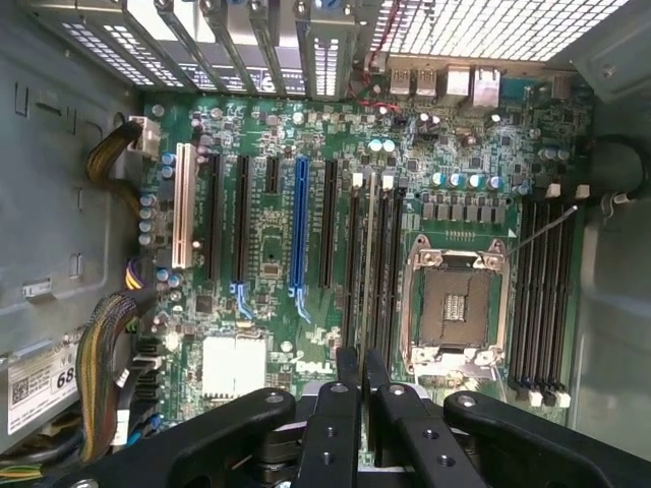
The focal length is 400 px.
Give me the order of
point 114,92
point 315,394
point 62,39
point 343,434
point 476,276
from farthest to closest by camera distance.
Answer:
1. point 476,276
2. point 114,92
3. point 62,39
4. point 315,394
5. point 343,434

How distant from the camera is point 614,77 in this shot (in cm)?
21.9

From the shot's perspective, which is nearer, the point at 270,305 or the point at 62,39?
the point at 62,39

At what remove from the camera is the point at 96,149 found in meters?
0.214

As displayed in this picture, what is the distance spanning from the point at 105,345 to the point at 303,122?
18.7 cm

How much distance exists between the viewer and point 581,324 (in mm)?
289

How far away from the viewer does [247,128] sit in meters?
0.282

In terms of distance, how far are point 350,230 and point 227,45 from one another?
13.9 centimetres

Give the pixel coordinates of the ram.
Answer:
(369,254)

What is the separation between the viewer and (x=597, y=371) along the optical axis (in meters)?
0.273

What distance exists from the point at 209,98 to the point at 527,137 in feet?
0.749

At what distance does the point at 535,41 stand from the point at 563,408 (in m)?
0.254

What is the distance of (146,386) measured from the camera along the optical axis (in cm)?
28.5

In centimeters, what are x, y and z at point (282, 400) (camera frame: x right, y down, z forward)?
(-1.1, 3.9, 10.3)

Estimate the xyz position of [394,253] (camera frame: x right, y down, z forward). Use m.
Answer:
(0.049, 0.003, 0.284)

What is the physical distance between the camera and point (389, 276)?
0.286 metres

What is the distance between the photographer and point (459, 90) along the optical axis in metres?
0.255

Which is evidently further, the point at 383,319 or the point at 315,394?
the point at 383,319

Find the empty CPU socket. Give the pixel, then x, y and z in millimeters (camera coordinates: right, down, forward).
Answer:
[456,305], at (95, 41, 289)
